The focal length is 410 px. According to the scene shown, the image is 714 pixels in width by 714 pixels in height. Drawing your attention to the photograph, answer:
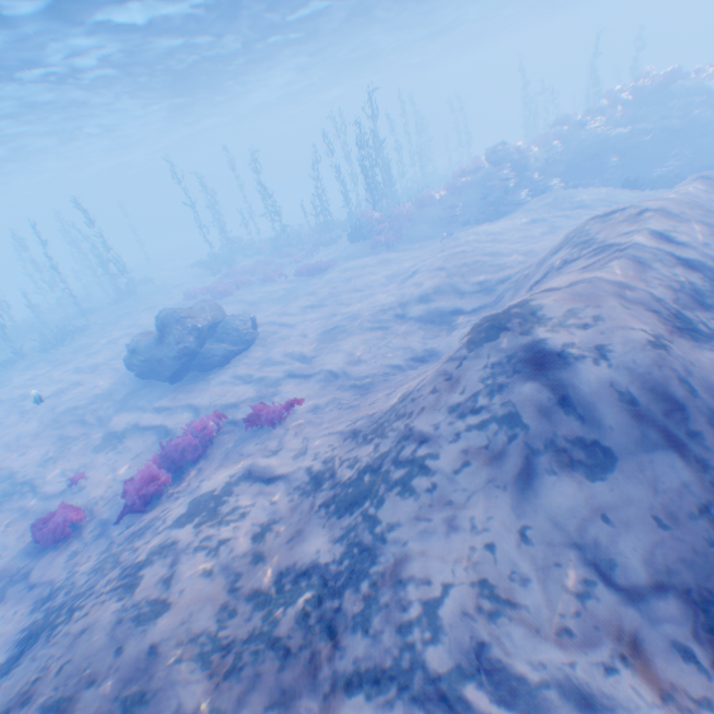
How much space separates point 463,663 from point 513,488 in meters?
1.63

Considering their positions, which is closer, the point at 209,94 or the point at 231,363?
the point at 231,363

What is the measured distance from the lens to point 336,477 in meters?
5.82

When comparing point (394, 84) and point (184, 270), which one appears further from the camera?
point (394, 84)

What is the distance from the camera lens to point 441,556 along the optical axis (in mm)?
4011

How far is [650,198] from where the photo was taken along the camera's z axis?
8935 millimetres

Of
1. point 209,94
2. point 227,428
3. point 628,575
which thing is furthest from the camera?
point 209,94

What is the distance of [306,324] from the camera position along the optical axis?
16.5 metres

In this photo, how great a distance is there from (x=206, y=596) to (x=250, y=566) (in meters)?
0.58

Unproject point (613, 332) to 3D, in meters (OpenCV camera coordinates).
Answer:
(3.00, -0.28, 4.83)

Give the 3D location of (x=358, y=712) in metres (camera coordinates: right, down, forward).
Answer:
(0.01, 2.98, 3.35)

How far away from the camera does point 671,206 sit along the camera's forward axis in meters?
8.13

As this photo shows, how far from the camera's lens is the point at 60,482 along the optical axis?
11.1 meters

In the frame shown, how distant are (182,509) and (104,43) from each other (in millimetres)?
21927

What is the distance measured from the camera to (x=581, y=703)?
10.3 ft

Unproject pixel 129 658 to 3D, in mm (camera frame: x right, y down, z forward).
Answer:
(-2475, 3286, 4291)

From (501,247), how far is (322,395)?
30.2 ft

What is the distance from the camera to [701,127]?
868 inches

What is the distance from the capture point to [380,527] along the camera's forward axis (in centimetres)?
451

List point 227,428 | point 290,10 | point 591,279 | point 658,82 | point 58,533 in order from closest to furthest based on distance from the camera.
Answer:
point 591,279
point 58,533
point 227,428
point 290,10
point 658,82

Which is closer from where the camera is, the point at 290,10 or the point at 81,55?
the point at 81,55

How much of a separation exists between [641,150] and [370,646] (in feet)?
92.3

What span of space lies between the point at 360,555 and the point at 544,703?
6.52ft
